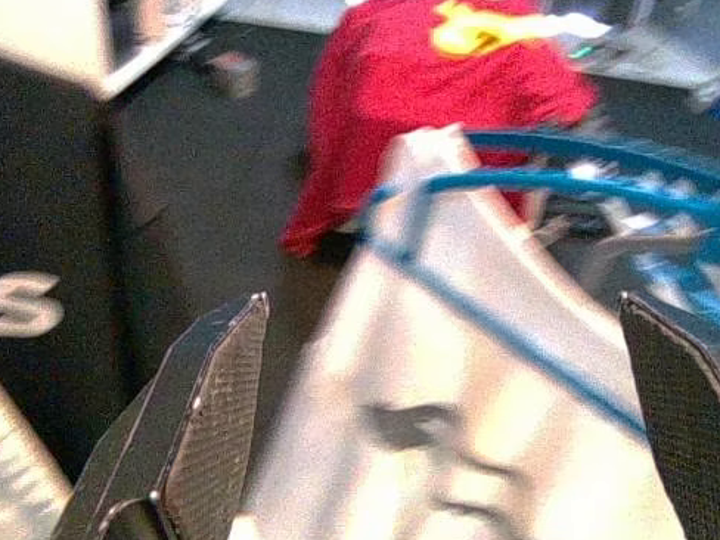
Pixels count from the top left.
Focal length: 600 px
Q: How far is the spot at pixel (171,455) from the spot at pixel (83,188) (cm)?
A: 21.4 centimetres
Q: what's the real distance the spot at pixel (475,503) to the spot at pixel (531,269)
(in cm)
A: 12.0 centimetres
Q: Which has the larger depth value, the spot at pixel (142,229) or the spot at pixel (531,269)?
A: the spot at pixel (142,229)
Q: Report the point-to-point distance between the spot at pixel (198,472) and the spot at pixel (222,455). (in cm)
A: 0.9 centimetres
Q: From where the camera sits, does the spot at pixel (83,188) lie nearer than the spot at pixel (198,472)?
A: no
